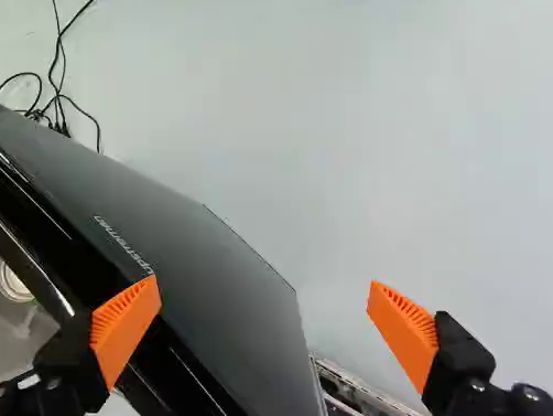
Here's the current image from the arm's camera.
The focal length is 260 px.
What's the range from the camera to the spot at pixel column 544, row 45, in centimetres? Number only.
101.1
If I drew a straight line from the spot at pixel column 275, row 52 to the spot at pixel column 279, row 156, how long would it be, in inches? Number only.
16.2
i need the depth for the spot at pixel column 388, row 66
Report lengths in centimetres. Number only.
103.3
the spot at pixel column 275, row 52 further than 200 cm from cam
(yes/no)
no
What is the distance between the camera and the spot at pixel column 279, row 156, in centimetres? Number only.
99.7
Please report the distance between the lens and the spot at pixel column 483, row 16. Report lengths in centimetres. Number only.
103.9
